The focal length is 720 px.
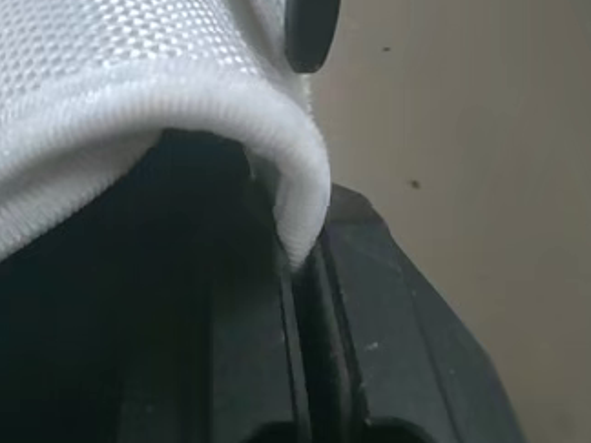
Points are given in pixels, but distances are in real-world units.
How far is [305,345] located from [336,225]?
0.014m

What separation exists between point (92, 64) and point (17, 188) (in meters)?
0.013

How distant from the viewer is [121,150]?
6.5 centimetres

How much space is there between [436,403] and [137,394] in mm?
24

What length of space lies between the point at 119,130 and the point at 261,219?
20mm

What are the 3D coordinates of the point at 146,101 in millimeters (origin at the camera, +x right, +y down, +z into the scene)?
(-12, -10, 59)

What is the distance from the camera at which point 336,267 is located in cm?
7.0

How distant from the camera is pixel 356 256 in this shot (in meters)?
0.072

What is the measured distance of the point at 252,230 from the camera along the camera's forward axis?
73 millimetres

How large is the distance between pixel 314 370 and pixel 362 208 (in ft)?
0.072

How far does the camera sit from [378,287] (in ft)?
0.224

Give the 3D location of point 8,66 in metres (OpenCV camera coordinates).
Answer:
(-0.027, -0.015, 0.064)

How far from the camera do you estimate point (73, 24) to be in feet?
0.217

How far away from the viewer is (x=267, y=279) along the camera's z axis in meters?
0.068

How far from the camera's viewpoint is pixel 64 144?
0.059 metres

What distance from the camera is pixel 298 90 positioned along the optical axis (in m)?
0.070

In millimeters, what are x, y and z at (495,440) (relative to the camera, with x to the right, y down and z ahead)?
(16, 17, 60)
